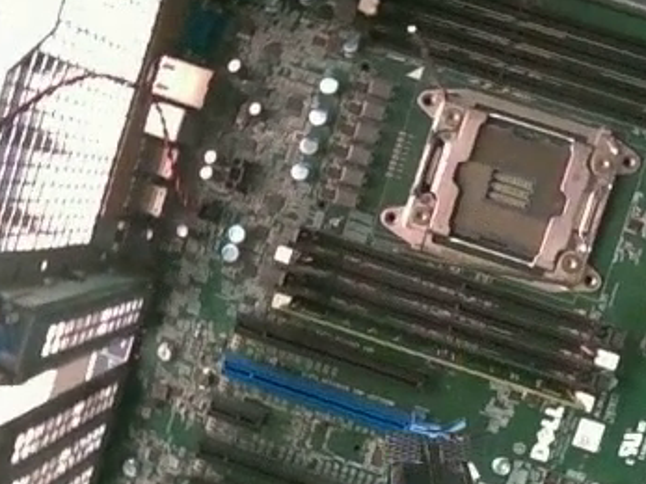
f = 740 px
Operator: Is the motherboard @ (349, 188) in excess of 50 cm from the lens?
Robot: Nope
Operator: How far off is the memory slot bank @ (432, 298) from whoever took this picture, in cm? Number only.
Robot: 33.0
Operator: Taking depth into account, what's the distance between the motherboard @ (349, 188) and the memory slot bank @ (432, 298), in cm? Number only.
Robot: 6.3
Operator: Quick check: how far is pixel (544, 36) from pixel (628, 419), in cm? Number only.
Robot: 17.7
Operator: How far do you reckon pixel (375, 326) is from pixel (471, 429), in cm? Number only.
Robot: 6.5
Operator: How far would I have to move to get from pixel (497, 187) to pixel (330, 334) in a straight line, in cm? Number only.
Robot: 10.2
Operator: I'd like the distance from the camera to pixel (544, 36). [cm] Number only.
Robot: 31.7
